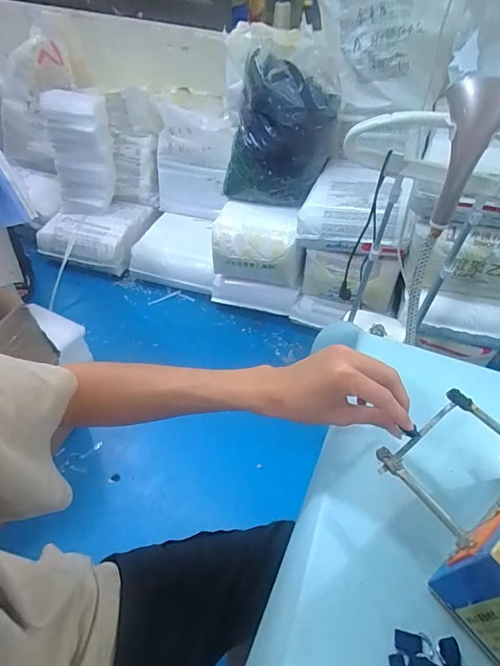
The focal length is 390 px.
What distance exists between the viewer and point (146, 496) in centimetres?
109.9

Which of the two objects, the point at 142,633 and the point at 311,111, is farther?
the point at 311,111

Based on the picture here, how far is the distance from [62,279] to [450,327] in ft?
5.090

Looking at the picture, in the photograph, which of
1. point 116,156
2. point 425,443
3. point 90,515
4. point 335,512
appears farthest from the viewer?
point 116,156

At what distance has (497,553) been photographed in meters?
0.266

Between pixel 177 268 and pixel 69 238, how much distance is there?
0.521 m

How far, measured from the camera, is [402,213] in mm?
1148

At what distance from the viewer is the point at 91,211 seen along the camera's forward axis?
5.902 ft

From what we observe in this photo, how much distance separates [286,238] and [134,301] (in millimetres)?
736

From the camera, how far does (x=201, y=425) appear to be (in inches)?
49.46

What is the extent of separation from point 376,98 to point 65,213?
1.395 metres

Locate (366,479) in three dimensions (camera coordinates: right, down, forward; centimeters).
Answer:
(12.4, 15.6, 41.5)

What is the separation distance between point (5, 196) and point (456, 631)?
129.6 centimetres

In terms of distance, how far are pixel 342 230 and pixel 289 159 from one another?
28.8 cm

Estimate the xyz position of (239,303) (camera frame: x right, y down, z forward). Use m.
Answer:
(-0.043, -0.126, 1.641)

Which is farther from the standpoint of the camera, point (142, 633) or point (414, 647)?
point (142, 633)

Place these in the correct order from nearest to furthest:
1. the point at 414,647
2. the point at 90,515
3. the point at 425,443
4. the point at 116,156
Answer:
the point at 414,647, the point at 425,443, the point at 90,515, the point at 116,156

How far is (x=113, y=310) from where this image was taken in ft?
5.526

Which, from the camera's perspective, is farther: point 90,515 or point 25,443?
point 90,515

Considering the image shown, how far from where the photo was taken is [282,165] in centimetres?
128.8

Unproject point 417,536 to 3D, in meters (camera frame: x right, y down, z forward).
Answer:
(0.164, 0.199, 0.382)

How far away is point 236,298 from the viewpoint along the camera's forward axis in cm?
164.4

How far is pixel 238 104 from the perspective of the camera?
136.0 centimetres
